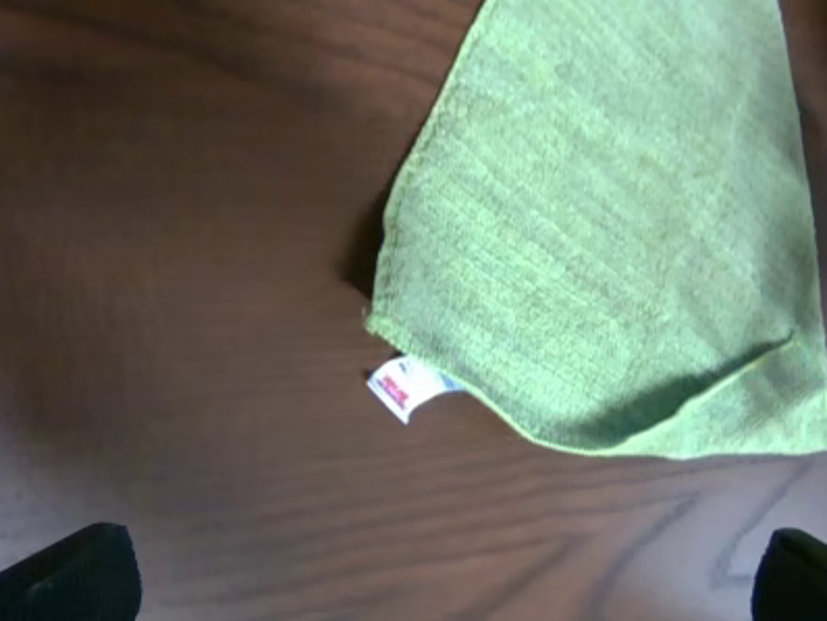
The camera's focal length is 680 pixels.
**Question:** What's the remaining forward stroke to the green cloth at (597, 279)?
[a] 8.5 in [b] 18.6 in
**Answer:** [a]

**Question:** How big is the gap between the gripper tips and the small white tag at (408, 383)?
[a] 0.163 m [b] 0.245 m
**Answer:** [a]

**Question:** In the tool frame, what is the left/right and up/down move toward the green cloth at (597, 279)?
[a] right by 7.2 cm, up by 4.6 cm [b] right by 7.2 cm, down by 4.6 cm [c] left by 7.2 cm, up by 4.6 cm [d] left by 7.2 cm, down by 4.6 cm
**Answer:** [b]

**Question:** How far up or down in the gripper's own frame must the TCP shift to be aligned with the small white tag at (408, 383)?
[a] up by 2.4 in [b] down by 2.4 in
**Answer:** [b]

